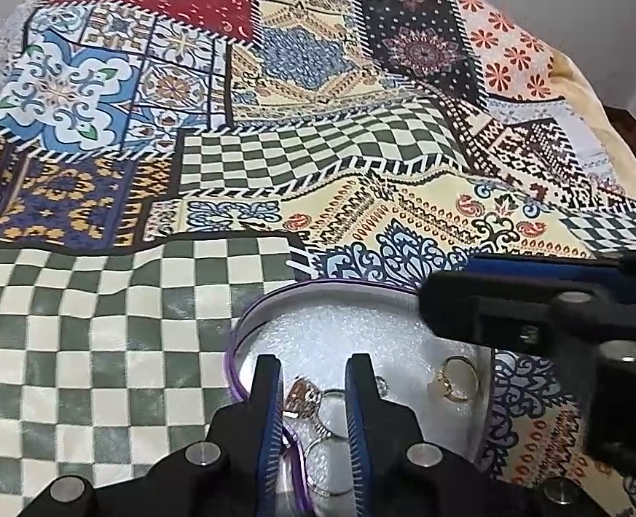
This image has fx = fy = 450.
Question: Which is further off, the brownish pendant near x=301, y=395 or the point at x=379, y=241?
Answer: Probably the point at x=379, y=241.

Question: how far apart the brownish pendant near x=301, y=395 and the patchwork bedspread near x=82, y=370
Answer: 86 millimeters

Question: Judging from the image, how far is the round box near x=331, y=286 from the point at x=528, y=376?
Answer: Approximately 96 millimeters.

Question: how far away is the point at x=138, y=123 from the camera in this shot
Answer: The depth is 325 millimeters.

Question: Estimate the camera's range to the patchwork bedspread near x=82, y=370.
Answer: It's about 154 millimeters away.

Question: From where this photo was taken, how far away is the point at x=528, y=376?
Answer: Estimated at 176 millimeters.

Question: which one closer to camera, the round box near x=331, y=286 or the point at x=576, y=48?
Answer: Closer: the round box near x=331, y=286

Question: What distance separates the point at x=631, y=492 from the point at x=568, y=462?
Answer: That's roughly 39 millimeters.

